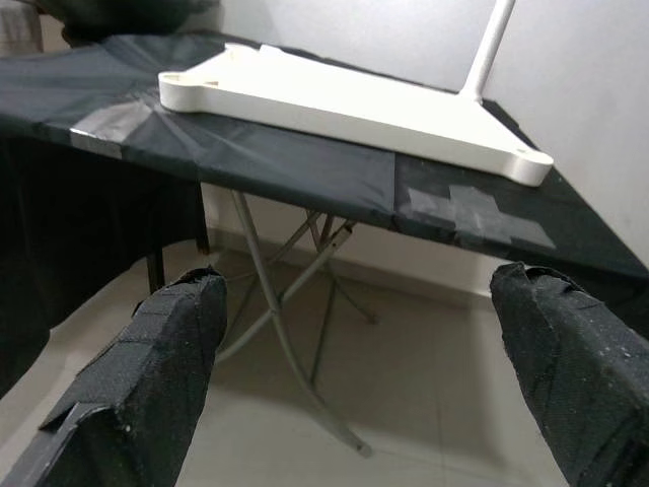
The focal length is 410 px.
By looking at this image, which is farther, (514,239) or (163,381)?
(514,239)

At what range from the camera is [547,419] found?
8.1cm

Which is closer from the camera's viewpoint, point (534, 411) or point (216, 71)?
point (534, 411)

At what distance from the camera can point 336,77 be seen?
0.83 meters

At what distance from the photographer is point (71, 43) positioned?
981 mm

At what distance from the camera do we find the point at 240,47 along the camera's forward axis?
89.5cm

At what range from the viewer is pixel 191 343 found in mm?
82

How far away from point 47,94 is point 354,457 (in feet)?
3.16

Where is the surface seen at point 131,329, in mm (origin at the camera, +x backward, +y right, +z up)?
(-81, -37, -18)

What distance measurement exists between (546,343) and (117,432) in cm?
7.7

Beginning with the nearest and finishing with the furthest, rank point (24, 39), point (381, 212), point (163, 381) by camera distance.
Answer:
point (163, 381) < point (381, 212) < point (24, 39)

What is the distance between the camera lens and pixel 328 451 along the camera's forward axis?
3.308 feet

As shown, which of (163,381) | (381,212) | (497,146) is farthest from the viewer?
(497,146)

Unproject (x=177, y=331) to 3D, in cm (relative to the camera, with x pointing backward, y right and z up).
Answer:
(-7.6, -2.6, -1.7)

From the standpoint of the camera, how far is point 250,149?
50.7cm

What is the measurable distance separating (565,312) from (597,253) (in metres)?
0.46

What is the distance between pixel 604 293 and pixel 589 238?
77 mm

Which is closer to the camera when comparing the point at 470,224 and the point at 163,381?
the point at 163,381

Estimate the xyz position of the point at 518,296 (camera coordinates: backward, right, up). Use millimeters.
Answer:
(-91, 44, -13)

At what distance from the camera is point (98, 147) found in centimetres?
45.6

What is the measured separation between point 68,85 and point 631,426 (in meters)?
0.67

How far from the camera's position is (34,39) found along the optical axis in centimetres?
107.8

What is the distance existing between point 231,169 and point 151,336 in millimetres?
393
